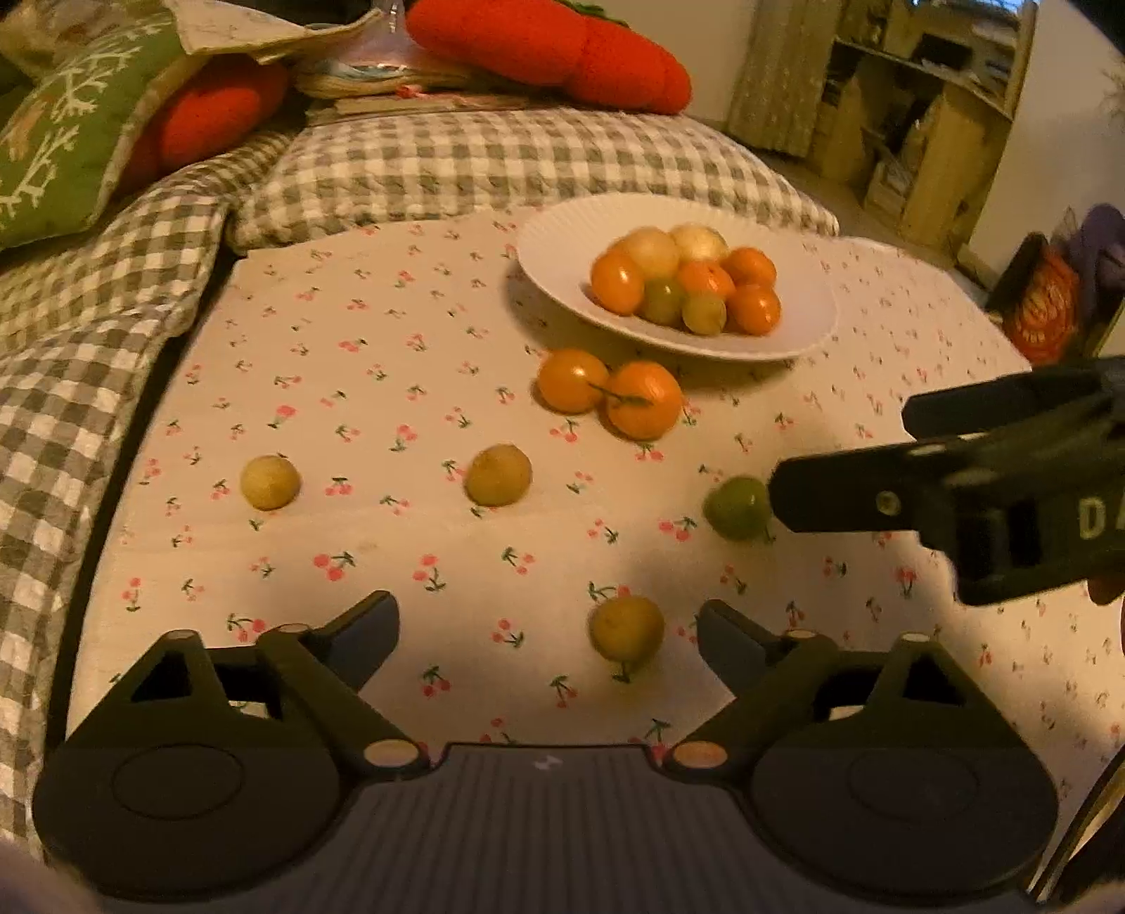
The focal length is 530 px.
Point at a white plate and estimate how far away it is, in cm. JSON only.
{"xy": [564, 239], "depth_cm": 33.2}
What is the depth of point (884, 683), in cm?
6.6
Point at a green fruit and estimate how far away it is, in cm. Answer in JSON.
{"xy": [736, 509], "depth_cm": 21.6}
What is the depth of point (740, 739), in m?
0.060
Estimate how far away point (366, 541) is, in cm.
21.4
